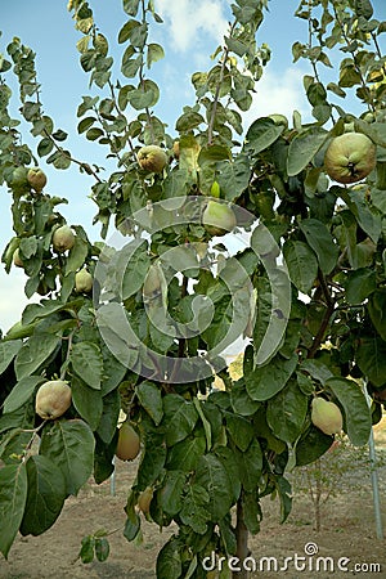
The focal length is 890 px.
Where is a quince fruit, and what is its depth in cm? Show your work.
Position in the image: (350, 157)
Edge pixels: (328, 175), (371, 140)
Size in the image = sqrt((371 - 328)**2 + (175 - 140)**2) = 55 px
Actual size ~ 8.3 cm
Depth = focal length * actual size / size in the image = 890 * 8.3 / 55 = 134.3 cm
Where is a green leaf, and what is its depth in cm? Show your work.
Position in the image: (43, 496)
Edge pixels: (37, 534), (48, 458)
Size in the image = sqrt((48 - 37)**2 + (534 - 458)**2) = 77 px
Actual size ~ 10.6 cm
Depth = focal length * actual size / size in the image = 890 * 10.6 / 77 = 122.5 cm
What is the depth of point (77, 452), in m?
1.280
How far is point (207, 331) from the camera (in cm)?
145.0
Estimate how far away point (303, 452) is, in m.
1.520
